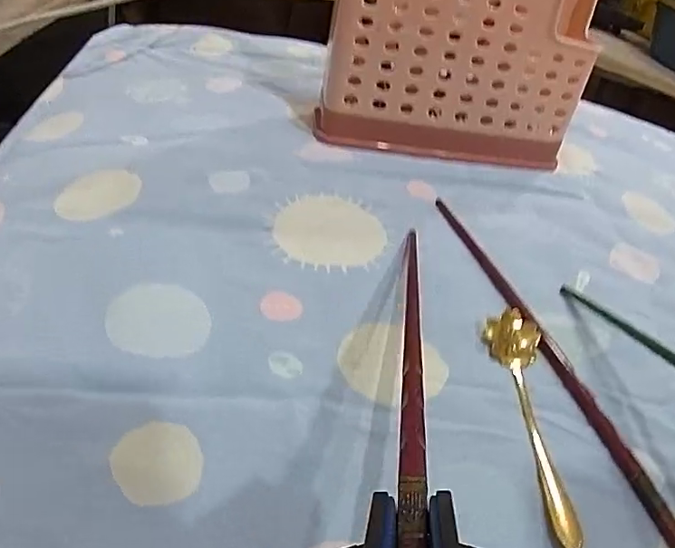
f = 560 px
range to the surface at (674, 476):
8.0 in.
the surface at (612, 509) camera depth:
7.5 in.
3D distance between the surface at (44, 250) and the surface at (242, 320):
4.7 in.
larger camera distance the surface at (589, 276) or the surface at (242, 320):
The surface at (589, 276).
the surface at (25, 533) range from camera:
6.2 in.
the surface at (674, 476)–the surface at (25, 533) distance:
10.5 in.
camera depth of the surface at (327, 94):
14.4 in.
